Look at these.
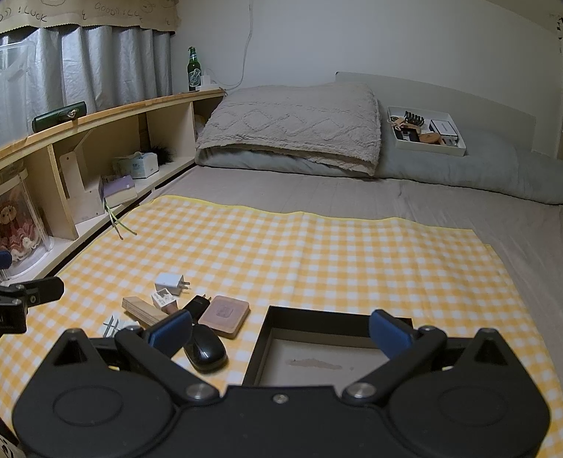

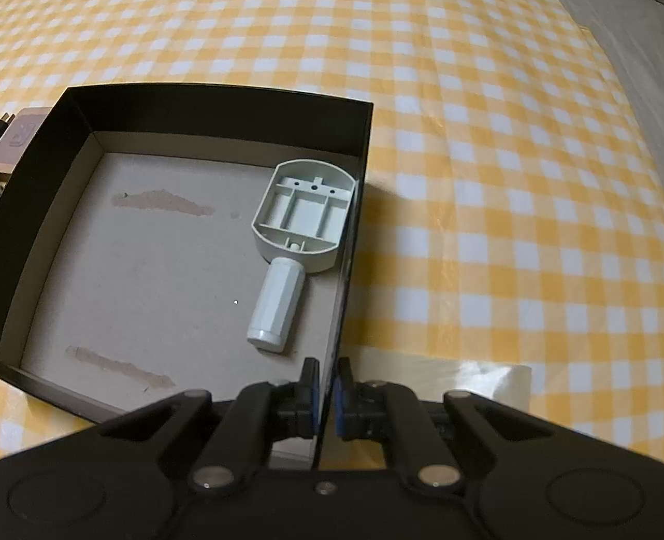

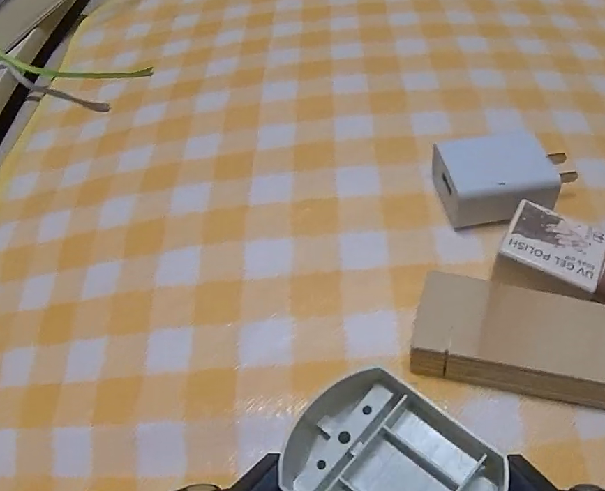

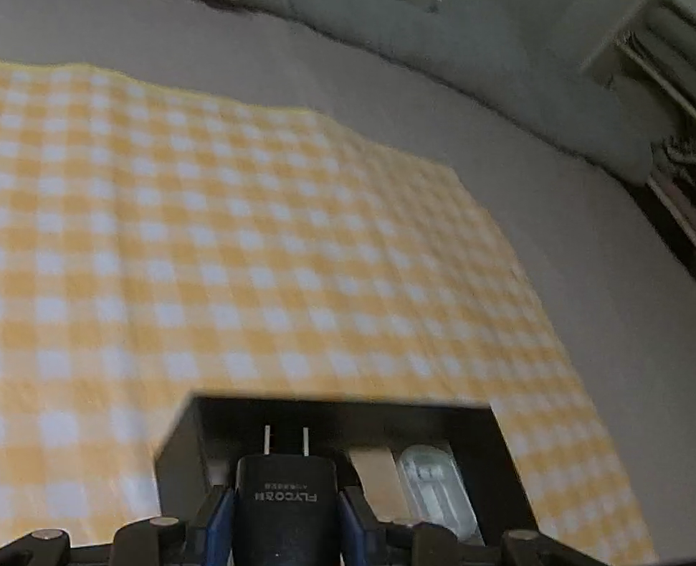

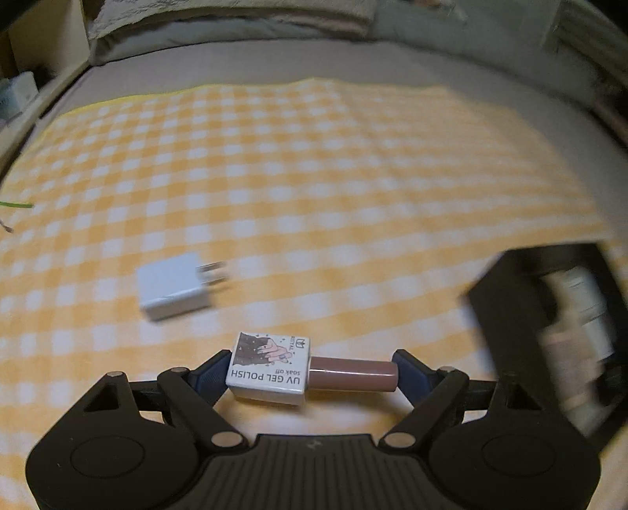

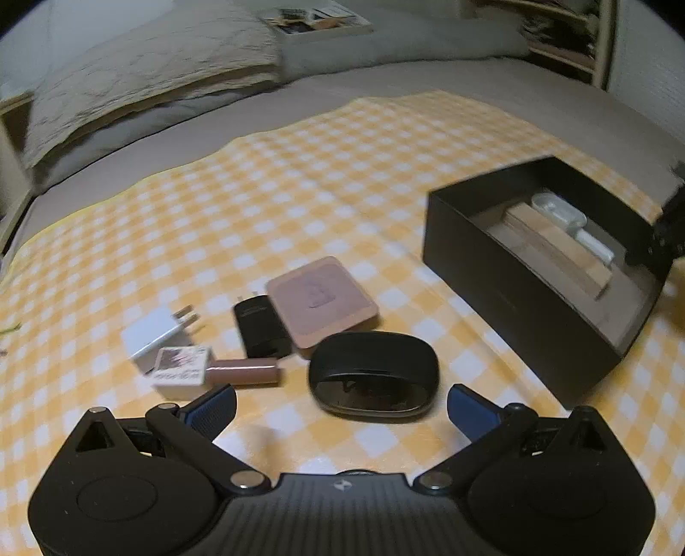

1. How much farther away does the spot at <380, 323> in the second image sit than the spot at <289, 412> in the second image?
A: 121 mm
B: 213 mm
A
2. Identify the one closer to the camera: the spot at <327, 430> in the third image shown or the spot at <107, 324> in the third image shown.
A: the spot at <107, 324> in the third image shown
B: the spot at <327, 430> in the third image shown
B
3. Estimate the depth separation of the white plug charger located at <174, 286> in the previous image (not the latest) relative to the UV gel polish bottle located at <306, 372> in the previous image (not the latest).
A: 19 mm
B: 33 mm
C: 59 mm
B
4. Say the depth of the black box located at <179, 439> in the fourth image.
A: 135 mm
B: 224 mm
B
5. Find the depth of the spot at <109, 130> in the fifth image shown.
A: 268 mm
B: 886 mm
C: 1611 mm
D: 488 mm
A
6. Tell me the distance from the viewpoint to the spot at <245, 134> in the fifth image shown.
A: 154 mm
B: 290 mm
B
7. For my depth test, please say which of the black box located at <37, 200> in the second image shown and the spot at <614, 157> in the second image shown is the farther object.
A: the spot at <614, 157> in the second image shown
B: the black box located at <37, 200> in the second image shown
A
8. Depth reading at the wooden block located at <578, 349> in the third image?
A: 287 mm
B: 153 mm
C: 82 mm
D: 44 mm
B
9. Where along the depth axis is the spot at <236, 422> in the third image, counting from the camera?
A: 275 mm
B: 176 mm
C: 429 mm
B
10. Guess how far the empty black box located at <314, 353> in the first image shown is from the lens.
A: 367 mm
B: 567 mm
A
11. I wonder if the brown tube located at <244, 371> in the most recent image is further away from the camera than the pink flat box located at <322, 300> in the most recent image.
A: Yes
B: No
B
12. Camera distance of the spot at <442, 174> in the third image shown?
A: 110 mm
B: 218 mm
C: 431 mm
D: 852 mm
B
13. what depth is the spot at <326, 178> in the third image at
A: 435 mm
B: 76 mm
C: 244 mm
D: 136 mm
C
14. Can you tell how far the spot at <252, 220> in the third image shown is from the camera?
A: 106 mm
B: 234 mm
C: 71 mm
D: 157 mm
B
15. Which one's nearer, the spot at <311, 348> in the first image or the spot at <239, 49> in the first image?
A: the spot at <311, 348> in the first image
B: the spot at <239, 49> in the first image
A
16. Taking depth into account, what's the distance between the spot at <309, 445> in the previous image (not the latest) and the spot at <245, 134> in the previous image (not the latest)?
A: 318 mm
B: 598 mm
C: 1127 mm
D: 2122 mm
A
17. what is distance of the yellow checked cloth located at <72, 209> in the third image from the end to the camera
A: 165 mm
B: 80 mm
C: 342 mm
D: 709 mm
C
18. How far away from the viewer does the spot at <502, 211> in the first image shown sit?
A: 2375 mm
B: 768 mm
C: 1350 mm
B
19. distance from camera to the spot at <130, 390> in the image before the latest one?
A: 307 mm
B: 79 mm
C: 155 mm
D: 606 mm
B
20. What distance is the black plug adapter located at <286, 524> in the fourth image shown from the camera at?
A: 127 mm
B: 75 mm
A
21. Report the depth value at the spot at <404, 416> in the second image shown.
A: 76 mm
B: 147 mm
A
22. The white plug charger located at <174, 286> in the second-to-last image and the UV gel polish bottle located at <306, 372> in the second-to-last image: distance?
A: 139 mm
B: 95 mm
B
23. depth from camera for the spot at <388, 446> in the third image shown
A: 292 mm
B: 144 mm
B
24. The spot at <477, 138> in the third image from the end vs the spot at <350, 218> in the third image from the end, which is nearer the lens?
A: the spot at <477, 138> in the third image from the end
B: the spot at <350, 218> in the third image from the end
B
